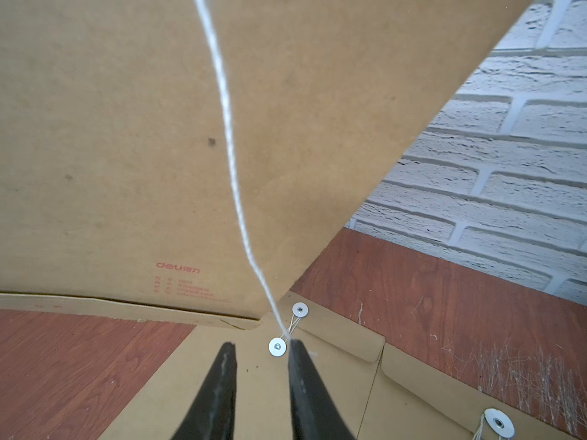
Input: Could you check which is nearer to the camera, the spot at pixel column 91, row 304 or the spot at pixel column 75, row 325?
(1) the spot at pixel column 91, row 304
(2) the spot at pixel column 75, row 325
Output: 1
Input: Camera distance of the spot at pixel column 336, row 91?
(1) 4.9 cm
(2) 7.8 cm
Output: 2
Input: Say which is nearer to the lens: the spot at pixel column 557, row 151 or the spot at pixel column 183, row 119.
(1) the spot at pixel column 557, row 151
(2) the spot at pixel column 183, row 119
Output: 2
